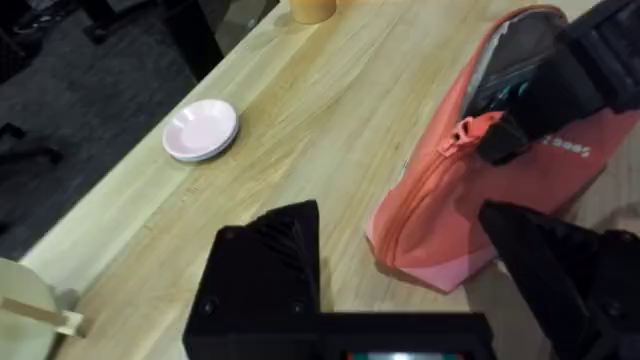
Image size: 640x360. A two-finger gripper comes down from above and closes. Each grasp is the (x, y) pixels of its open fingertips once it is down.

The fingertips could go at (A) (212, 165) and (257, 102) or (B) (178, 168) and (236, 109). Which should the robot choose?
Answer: B

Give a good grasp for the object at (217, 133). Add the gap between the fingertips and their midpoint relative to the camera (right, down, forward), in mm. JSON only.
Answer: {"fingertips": [[167, 158], [242, 114]], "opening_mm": 90, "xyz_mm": [-118, -51, 385]}

